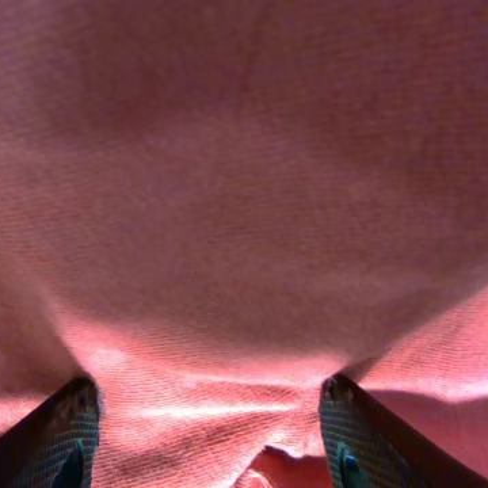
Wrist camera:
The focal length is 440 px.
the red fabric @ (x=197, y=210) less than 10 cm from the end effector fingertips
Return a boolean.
True
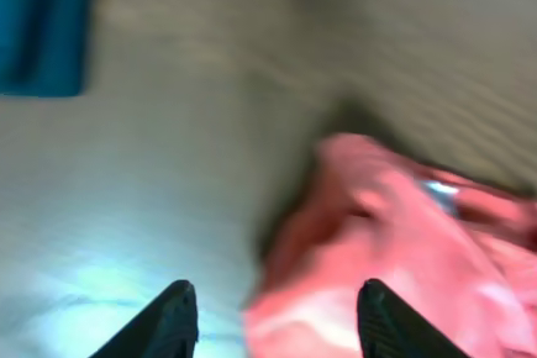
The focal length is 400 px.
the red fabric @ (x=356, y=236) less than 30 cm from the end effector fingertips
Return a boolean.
True
